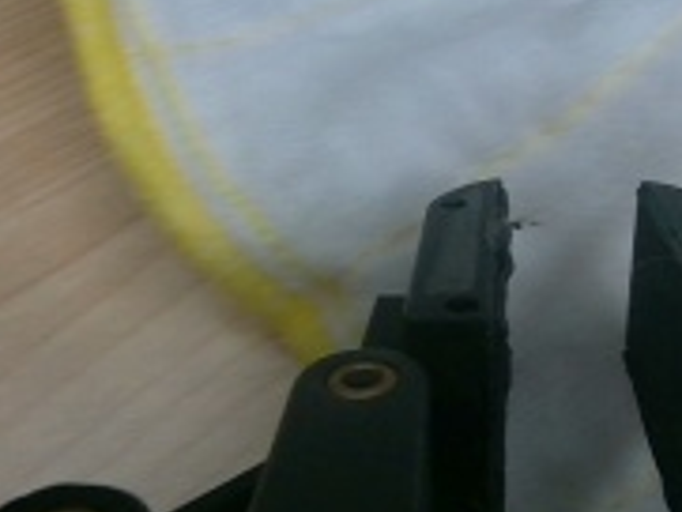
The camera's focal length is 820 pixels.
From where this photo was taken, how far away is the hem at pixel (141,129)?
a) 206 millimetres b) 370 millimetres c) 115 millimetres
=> c) 115 millimetres
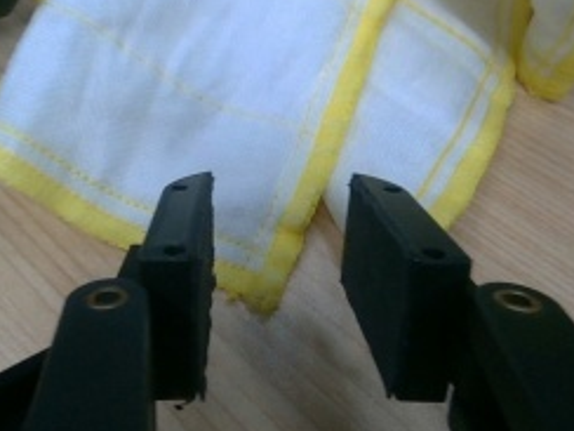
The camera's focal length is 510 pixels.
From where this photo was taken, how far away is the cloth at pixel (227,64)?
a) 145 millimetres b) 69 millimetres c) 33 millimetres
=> a) 145 millimetres
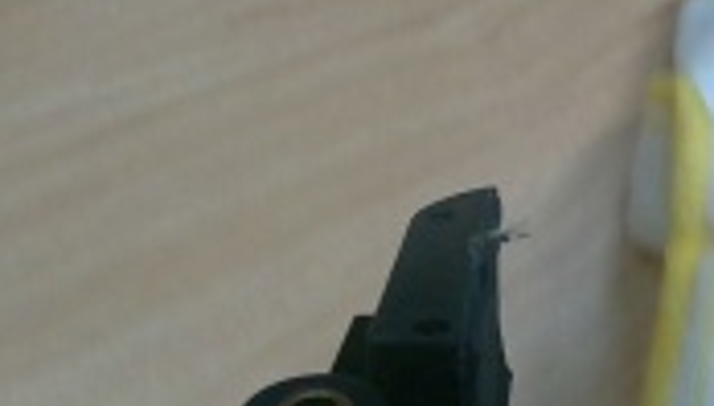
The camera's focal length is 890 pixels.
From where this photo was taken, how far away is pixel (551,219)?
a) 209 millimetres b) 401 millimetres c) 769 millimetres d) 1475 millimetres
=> a) 209 millimetres
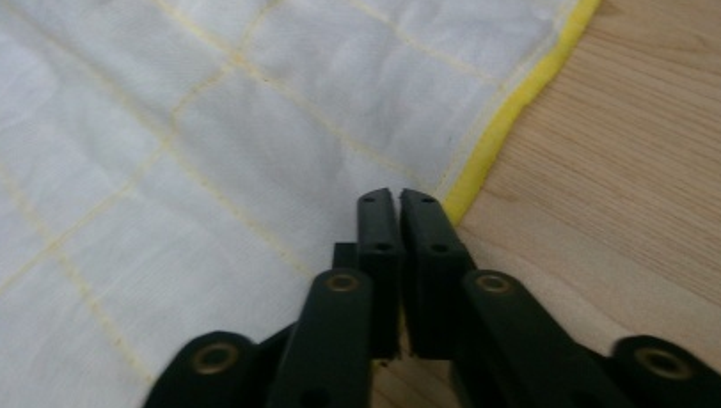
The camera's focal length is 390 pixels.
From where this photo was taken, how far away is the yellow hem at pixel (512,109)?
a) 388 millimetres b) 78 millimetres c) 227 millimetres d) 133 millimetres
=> d) 133 millimetres
